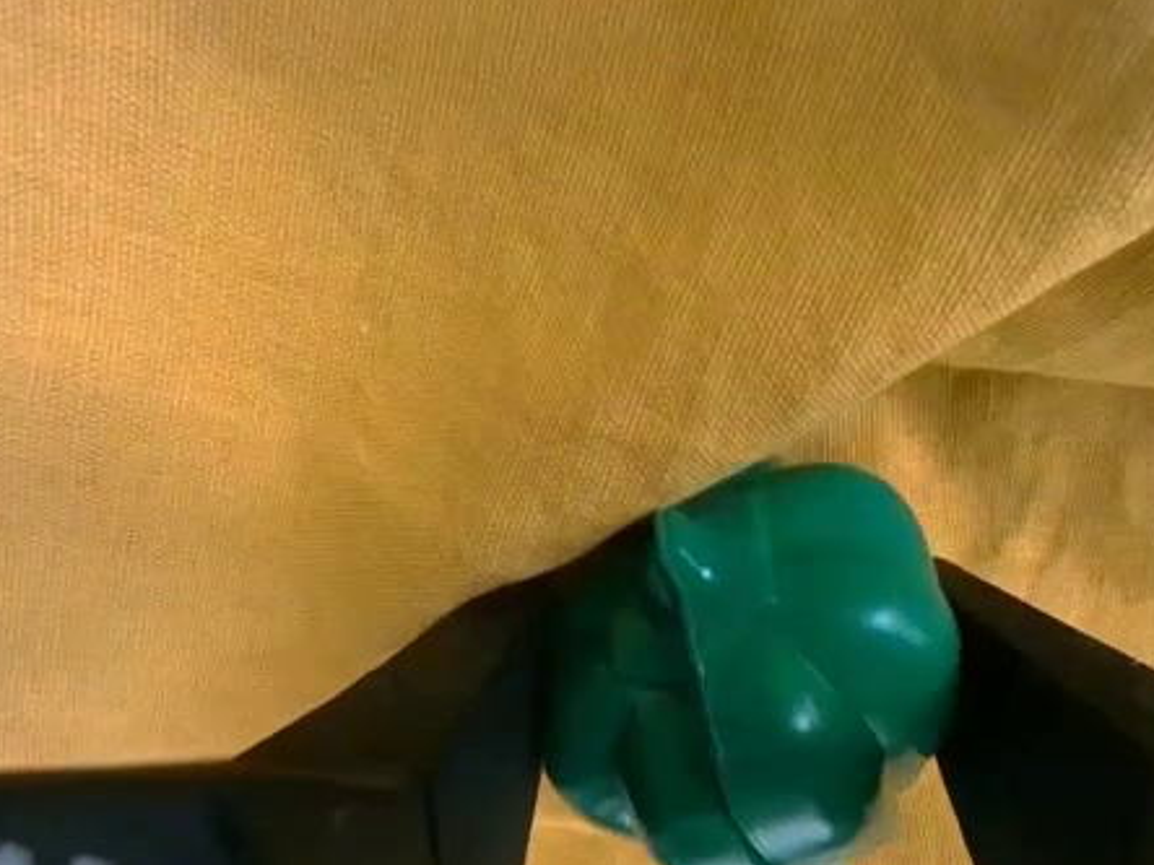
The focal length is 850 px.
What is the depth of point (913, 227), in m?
0.07
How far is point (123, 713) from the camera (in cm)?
10.4
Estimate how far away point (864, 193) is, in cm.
7.0
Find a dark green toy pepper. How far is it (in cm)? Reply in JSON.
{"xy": [760, 637], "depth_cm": 8.2}
